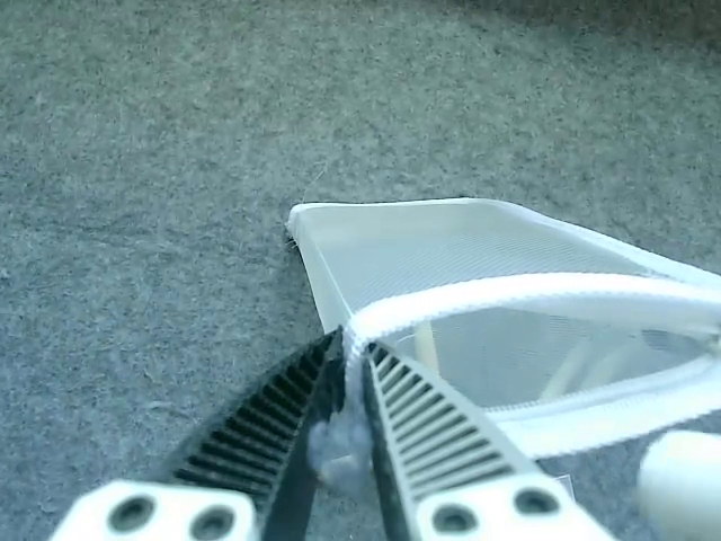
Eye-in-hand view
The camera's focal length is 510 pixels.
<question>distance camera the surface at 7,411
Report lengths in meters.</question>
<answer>~0.288 meters</answer>
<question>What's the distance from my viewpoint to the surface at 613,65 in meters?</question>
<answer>~0.391 meters</answer>
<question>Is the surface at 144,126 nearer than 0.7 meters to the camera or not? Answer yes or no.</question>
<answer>yes</answer>
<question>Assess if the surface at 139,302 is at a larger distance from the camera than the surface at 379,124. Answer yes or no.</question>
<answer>no</answer>
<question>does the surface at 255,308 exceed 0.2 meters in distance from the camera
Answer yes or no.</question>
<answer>yes</answer>
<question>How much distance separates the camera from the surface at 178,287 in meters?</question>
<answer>~0.313 meters</answer>
